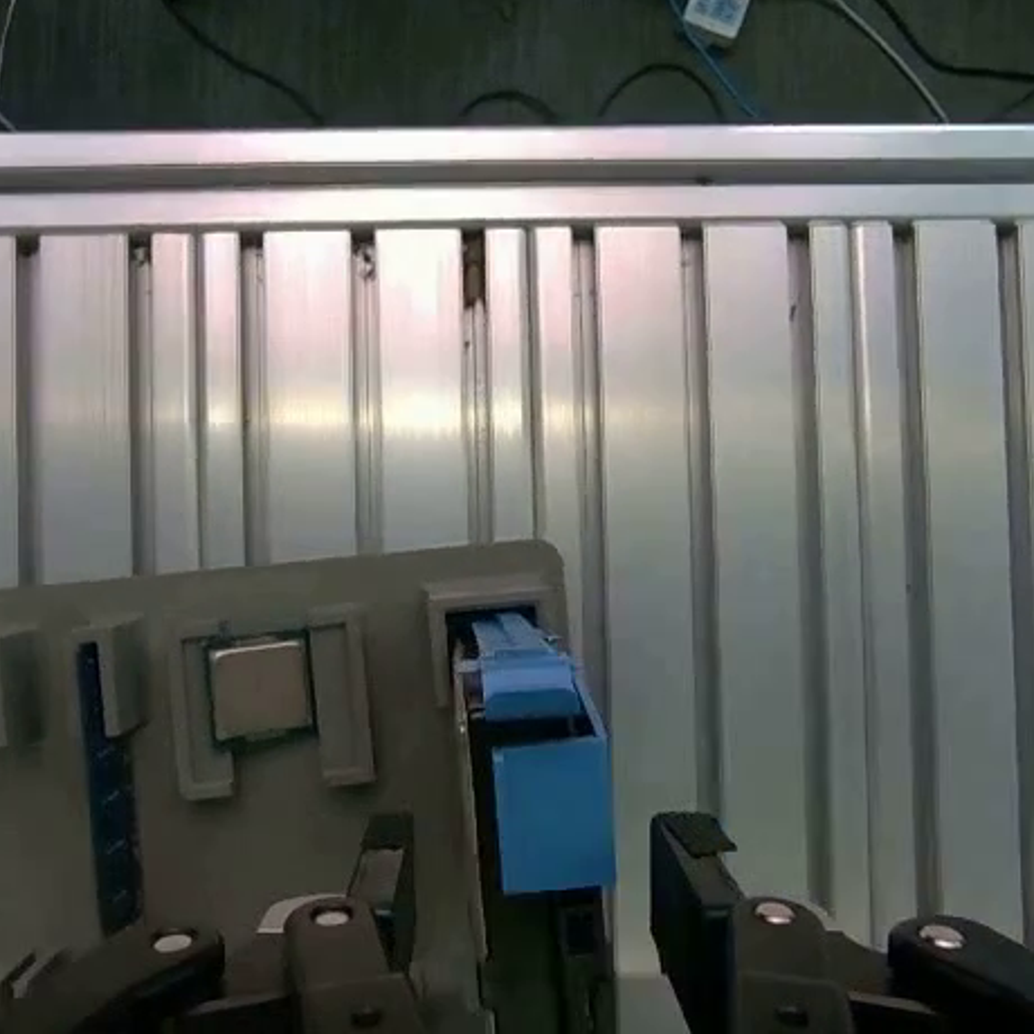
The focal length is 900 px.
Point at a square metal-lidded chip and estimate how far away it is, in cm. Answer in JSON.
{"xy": [257, 675], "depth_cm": 29.7}
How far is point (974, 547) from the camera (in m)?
0.33
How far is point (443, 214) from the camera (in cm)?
32.2
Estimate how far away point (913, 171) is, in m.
0.33
